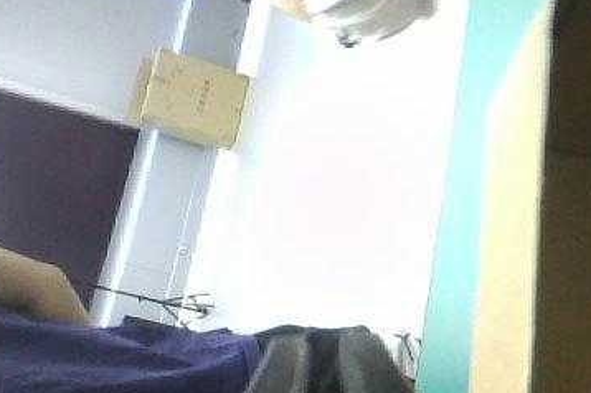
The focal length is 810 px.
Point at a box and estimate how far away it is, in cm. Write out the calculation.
Position in the image: (192, 98)
Edge pixels: (135, 83), (242, 113)
Size in pixels = sqrt((242 - 135)**2 + (113 - 83)**2) = 111 px
True size ~ 71.1 cm
Distance = focal length * true size / size in pixels = 810 * 71.1 / 111 = 518.8 cm
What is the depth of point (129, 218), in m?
5.222
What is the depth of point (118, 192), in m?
5.176
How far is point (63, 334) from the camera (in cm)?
100.4
